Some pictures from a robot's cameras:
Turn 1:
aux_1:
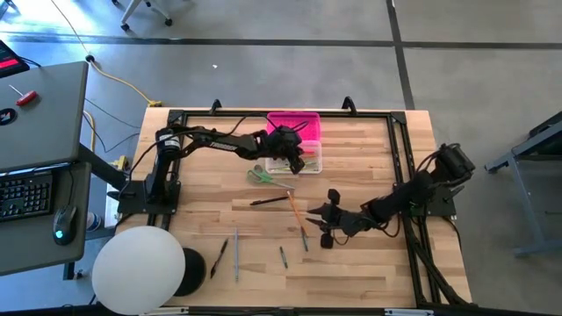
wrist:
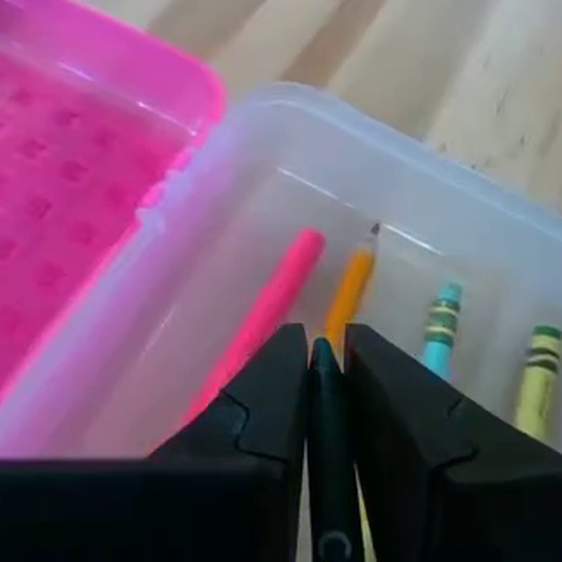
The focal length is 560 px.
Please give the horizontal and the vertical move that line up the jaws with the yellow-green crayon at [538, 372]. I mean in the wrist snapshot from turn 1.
Right 6.6 cm, down 3.2 cm
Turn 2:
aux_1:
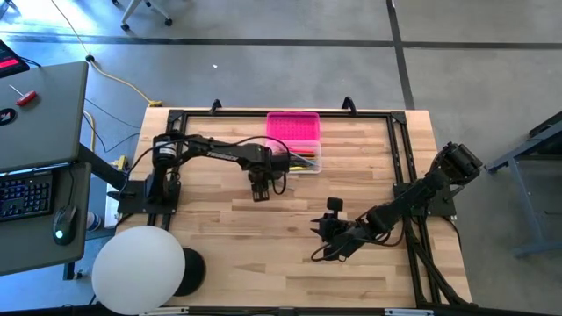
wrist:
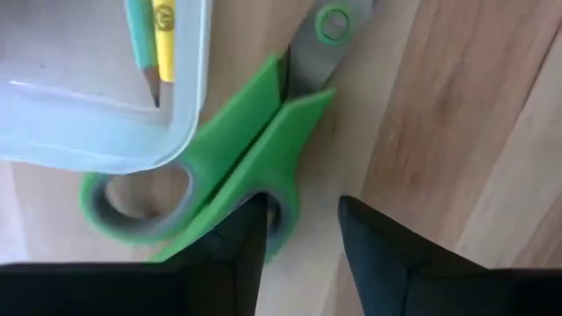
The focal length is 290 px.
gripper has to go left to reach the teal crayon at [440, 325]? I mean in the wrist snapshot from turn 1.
No
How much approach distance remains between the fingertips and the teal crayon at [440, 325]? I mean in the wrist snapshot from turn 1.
~5.0 cm
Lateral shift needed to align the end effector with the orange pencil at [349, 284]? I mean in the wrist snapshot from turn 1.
Right 1.0 cm
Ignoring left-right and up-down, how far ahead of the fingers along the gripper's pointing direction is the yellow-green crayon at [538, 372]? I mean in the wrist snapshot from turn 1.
~4.6 cm
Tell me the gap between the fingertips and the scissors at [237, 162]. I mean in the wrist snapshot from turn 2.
~3.6 cm
